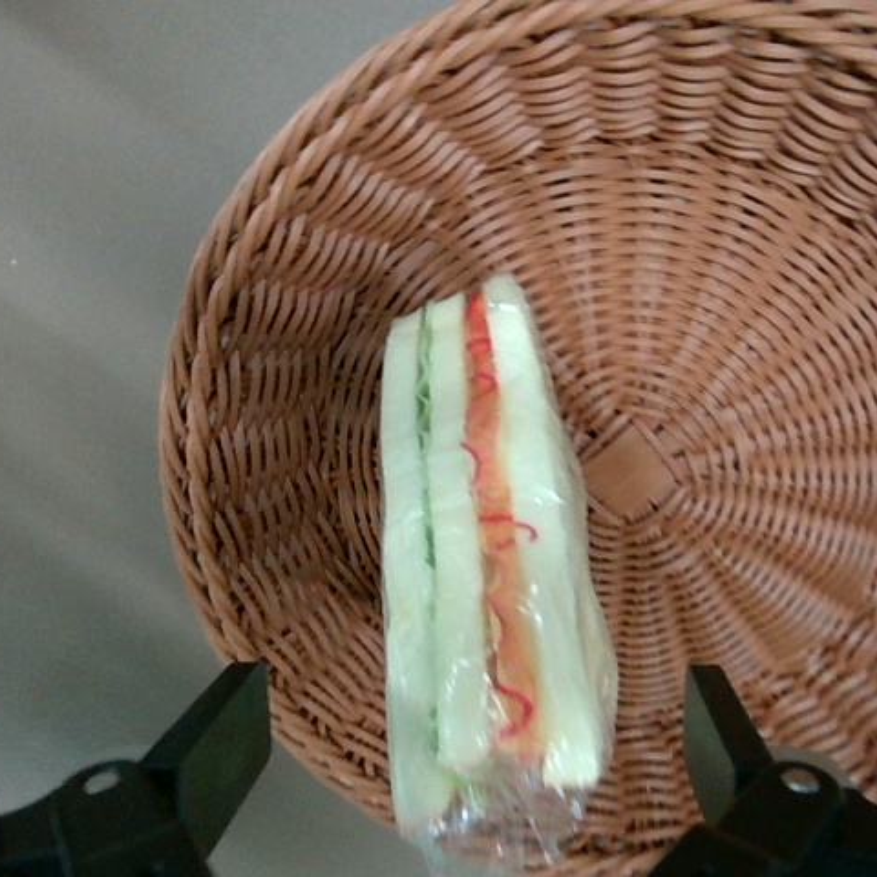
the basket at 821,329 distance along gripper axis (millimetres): 87
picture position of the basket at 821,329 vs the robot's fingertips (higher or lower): higher
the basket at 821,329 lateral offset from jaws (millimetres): right: 109
